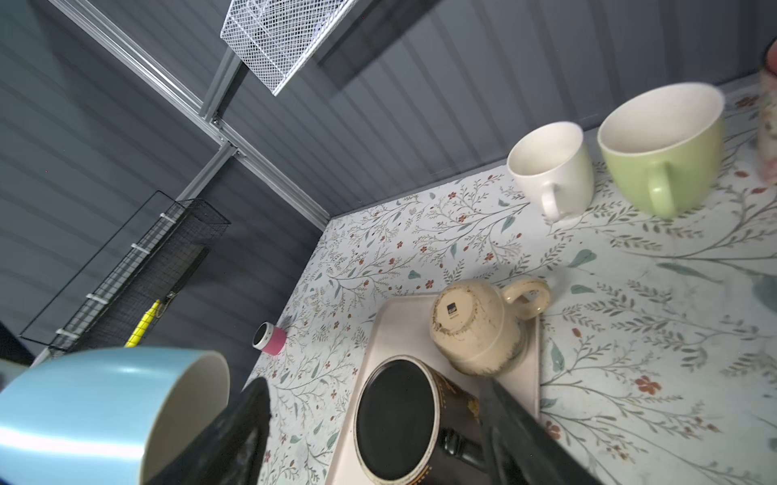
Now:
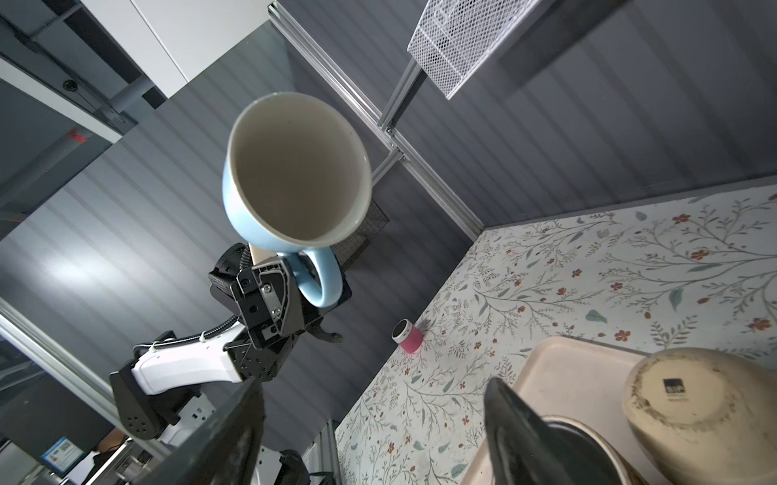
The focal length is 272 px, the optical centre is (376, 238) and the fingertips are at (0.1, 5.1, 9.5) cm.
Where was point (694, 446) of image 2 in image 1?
[463, 342]
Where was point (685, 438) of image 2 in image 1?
[458, 339]
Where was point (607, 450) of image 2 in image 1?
[420, 366]
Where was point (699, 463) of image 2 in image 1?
[466, 352]
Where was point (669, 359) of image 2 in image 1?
[448, 291]
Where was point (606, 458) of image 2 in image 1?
[420, 371]
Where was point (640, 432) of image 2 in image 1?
[439, 346]
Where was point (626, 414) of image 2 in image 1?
[432, 337]
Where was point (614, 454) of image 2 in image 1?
[425, 367]
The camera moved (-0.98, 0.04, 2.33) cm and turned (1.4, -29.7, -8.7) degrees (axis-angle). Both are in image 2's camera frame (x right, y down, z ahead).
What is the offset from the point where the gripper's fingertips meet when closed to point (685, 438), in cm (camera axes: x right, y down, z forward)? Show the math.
Match in image 1: (458, 339)
Lens distortion: small
Without the rotation = (458, 339) rotated by (-1.4, 29.7, 8.7) degrees = (636, 415)
Disparity in x = 636 - 685 = -49 px
Pixels from centre = 636 - 376 = 260 px
Depth = (focal length * move right - pixels from centre * move ahead) / disparity = (272 * (-0.98) - 260 * 2.33) / (-49) = (-266.56 - 605.8) / (-49) = -872.36 / (-49) = 17.8 cm
Right of the camera ~ 20.2 cm
Down from the camera ~ 12.2 cm
From the fingertips = (right, down, depth) - fingertips = (20.2, 12.2, 17.8) - (0.1, 5.1, 9.5) = (20.1, 7.1, 8.3) cm
Is that point where the fingertips would close? no
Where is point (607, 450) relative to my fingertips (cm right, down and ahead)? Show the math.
Match in image 1: (420, 366)
Lens distortion: small
Without the rotation = (420, 366) rotated by (-1.4, 29.7, 8.7) degrees = (567, 426)
Disparity in x = 567 - 607 = -40 px
Pixels from centre = 567 - 376 = 191 px
Depth = (focal length * move right - pixels from centre * move ahead) / disparity = (272 * (-0.98) - 191 * 2.33) / (-40) = (-266.56 - 445.03) / (-40) = -711.59 / (-40) = 17.8 cm
Right of the camera ~ 15.1 cm
Down from the camera ~ 13.0 cm
From the fingertips = (right, down, depth) - fingertips = (15.1, 13.0, 17.8) - (0.1, 5.1, 9.5) = (15.0, 7.9, 8.3) cm
Is that point where the fingertips would close? no
